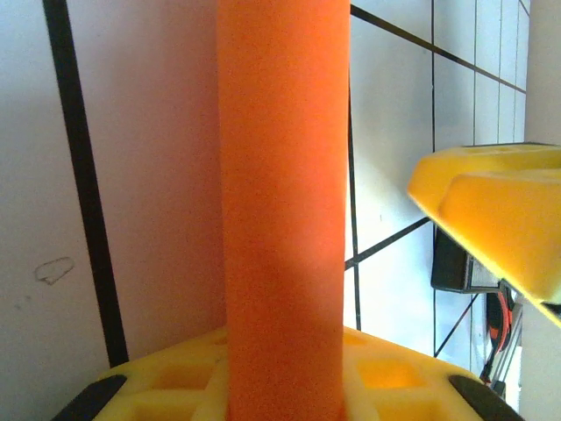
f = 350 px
more distant of the spot at pixel (224,307) / the spot at pixel (492,312):
the spot at pixel (492,312)
range the spot at pixel (476,366) to the spot at pixel (357,339):
345 millimetres
the spot at pixel (85,19) vs the spot at pixel (476,366) nearer:
the spot at pixel (85,19)
the spot at pixel (170,132) camera distance:
80 millimetres
the spot at pixel (301,184)-the spot at pixel (357,339) closer to camera:
the spot at pixel (301,184)
dist the spot at pixel (224,307) to the spot at pixel (492,312):
368 millimetres
